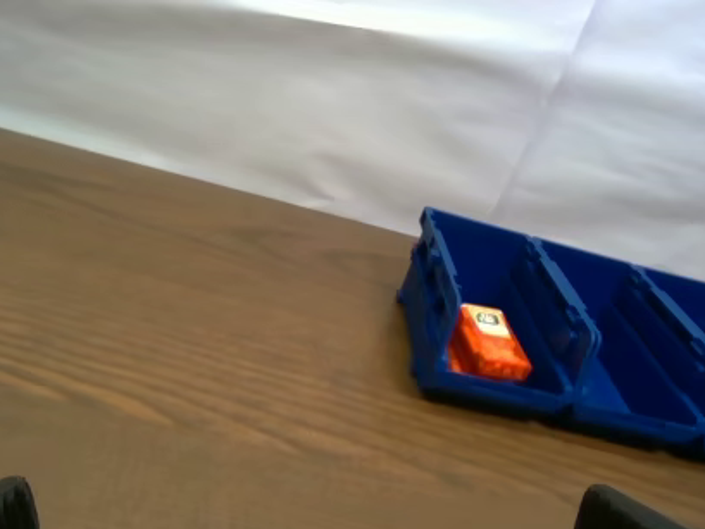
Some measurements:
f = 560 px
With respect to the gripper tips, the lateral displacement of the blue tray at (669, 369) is 10.3 inches right.
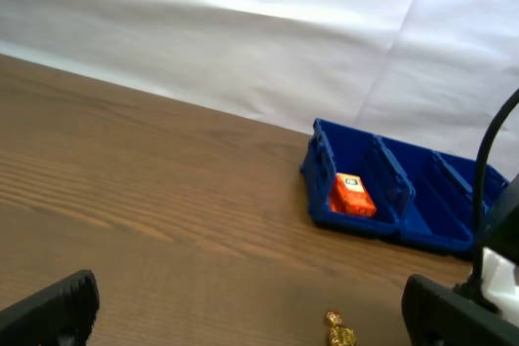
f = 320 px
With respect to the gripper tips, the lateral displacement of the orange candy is 4.4 inches right.
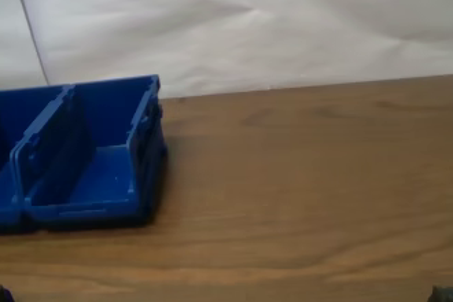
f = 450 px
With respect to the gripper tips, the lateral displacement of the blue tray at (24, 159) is 6.7 inches left.
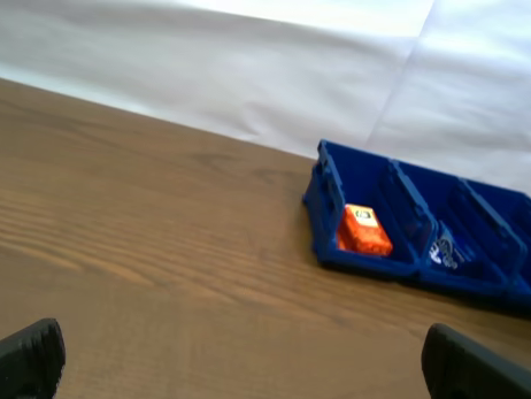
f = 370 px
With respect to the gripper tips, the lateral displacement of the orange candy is 4.5 inches right.
